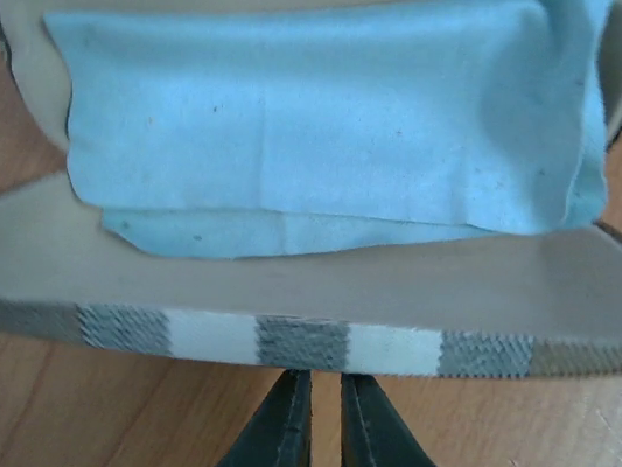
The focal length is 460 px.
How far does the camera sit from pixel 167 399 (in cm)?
12.8

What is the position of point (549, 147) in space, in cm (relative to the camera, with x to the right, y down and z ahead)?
(5.8, -2.1, 10.9)

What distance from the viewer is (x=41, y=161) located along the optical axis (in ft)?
0.474

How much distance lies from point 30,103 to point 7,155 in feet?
0.111

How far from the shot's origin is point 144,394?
0.129m

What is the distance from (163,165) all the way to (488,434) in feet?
0.374

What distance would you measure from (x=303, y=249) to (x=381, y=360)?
0.177ft

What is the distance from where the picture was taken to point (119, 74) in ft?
0.381

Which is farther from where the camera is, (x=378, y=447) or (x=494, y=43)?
(x=494, y=43)

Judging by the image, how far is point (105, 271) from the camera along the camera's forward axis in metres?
0.107

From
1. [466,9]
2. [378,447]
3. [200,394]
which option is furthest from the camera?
[200,394]

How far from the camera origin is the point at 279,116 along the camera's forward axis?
116 millimetres

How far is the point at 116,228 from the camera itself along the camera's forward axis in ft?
0.402

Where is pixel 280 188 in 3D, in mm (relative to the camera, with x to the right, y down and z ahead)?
(-8, -12, 120)

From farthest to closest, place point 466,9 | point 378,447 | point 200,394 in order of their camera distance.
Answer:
point 200,394 → point 466,9 → point 378,447

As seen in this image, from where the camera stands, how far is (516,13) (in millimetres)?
103

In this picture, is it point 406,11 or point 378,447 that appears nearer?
point 378,447

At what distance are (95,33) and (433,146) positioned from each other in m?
0.089

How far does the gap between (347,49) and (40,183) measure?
9.6 centimetres

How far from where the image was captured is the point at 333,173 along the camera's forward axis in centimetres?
11.9

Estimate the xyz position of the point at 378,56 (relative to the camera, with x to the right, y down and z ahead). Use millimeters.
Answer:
(16, -43, 110)
